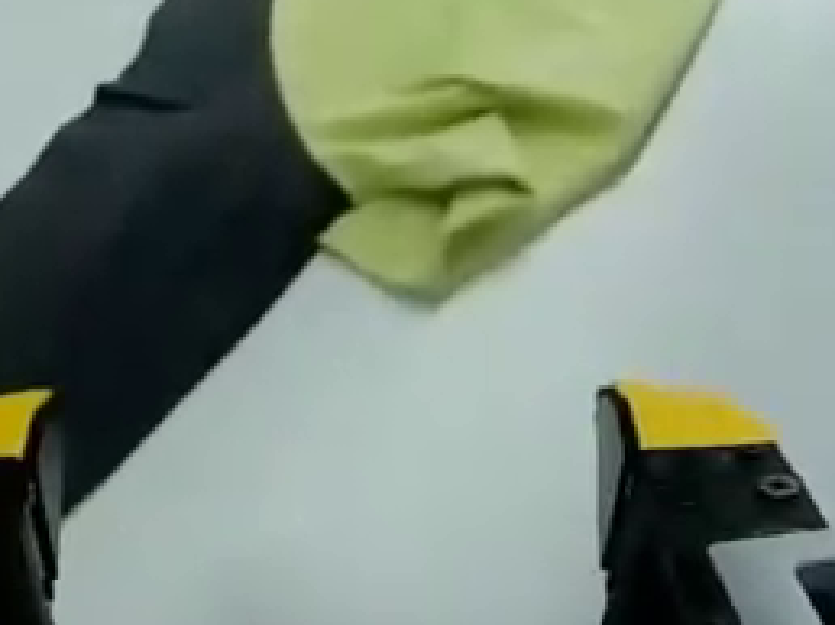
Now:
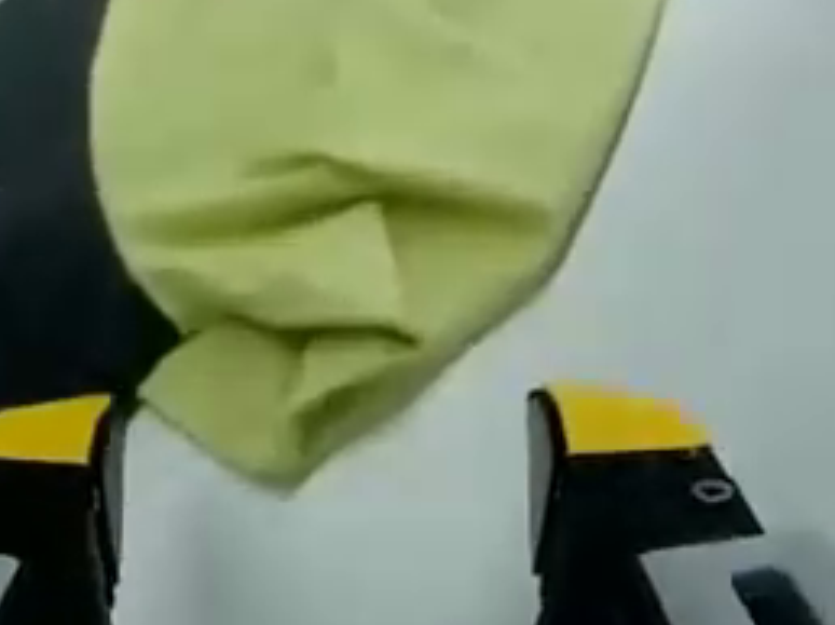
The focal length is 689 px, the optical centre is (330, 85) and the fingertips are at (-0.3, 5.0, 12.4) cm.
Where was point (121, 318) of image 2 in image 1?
[307, 191]
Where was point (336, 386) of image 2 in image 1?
[475, 217]
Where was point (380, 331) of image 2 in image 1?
[505, 183]
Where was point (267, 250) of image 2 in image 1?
[419, 141]
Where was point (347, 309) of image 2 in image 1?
[480, 166]
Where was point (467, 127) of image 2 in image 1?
[566, 63]
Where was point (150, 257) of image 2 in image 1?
[330, 148]
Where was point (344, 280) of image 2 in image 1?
[477, 150]
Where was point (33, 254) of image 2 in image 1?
[235, 151]
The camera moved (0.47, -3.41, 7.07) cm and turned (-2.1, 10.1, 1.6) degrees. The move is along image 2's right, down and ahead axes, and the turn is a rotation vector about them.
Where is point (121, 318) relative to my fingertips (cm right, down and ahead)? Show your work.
In image 1: (307, 191)
Lens distortion: too large to triangulate
Depth by eye ~ 17.1 cm
Right of the camera ~ -5.6 cm
Down from the camera ~ 6.3 cm
From the fingertips = (right, down, depth) - fingertips = (-5.6, 6.3, 17.1) - (-0.3, 5.0, 12.4) = (-5.3, 1.3, 4.7) cm
Between the fingers? no
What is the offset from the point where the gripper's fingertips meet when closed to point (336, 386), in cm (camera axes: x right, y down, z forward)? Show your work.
In image 1: (475, 217)
Lens distortion: noticeable, but triangulation still works here
Without the rotation = (475, 217) rotated by (2.1, -10.1, -1.6) degrees = (354, 186)
Disparity in y = 186 - 386 = -200 px
Pixels from centre = 186 - 85 = 101 px
Depth = (focal length * move down - pixels from centre * move ahead) / disparity = (689 * (-3.41) - 101 * 7.07) / (-200) = (-2349.49 - 714.07) / (-200) = -3063.56 / (-200) = 15.3 cm
Right of the camera ~ 0.2 cm
Down from the camera ~ 7.2 cm
From the fingertips = (right, down, depth) - fingertips = (0.2, 7.2, 15.3) - (-0.3, 5.0, 12.4) = (0.5, 2.2, 2.9) cm
Between the fingers? no
